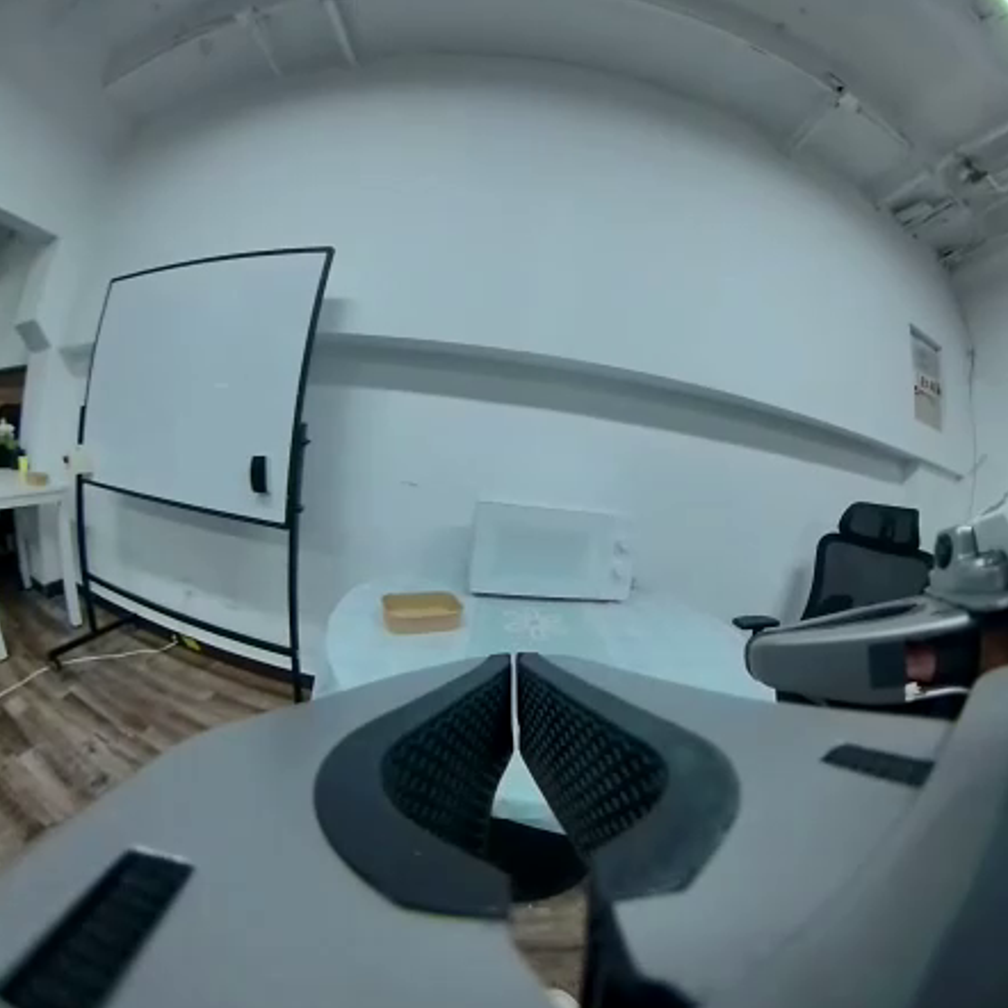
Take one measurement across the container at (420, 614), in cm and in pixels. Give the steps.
Physical size ≈ 16.9 cm
Opposite edges: (381, 613), (464, 613)
Size in pixels = 464 − 381 = 83 px
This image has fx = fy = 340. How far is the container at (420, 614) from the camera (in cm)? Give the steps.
Depth = focal length × physical size ÷ size in pixels = 340 × 16.9 ÷ 83 = 69.2 cm
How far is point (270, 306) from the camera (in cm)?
90.0
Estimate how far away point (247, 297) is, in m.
0.894
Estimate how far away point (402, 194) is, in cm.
102.3
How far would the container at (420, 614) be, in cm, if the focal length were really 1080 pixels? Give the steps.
Depth = focal length × physical size ÷ size in pixels = 1080 × 16.9 ÷ 83 = 219.9 cm
